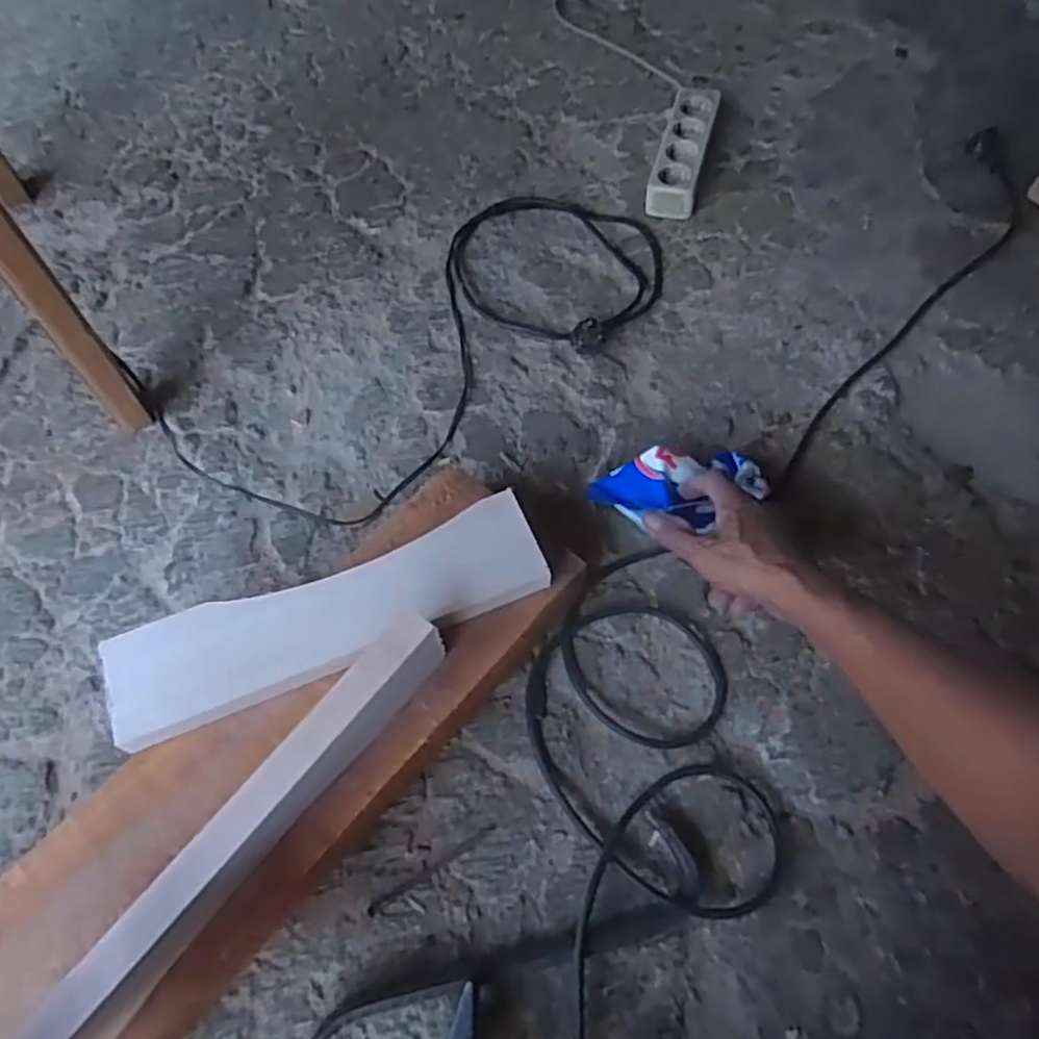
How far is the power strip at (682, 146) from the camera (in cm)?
90.8
